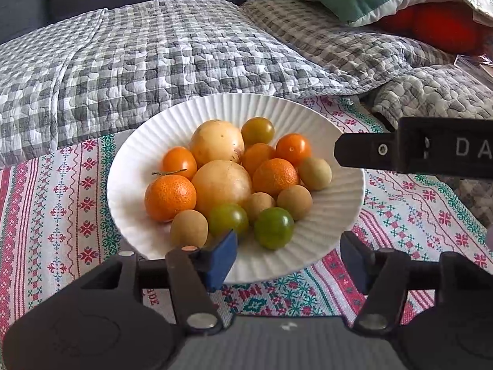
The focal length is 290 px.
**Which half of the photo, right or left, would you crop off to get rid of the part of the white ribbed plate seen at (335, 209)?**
right

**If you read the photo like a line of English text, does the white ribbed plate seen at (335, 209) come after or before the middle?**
after

